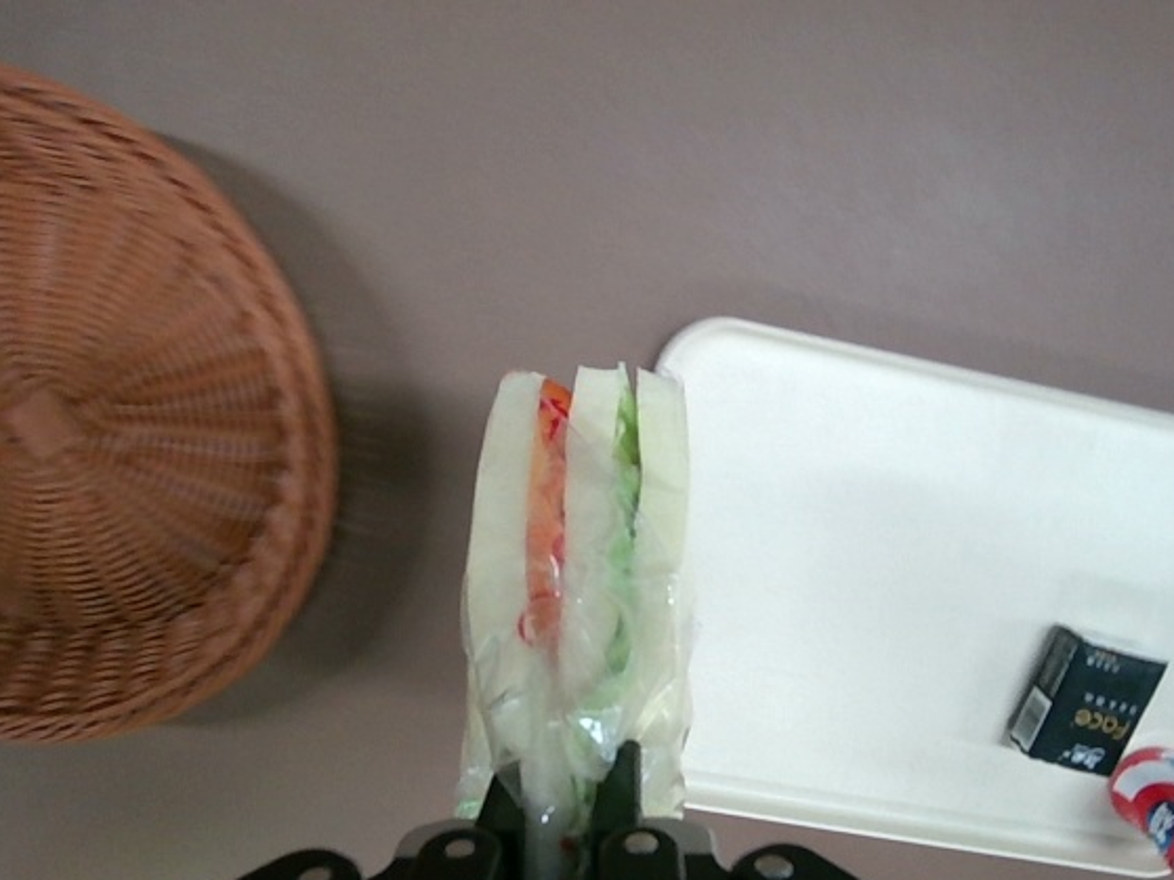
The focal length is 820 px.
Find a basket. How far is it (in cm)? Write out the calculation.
Position in the image: (162, 442)
Opposite edges: (161, 143), (161, 719)
Size in pixels = 719 − 143 = 576 px
Physical size ≈ 25.4 cm
Distance = focal length × physical size / size in pixels = 820 × 25.4 / 576 = 36.2 cm
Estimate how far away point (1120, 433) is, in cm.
42.0
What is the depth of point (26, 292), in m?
0.37
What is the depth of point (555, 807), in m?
0.13
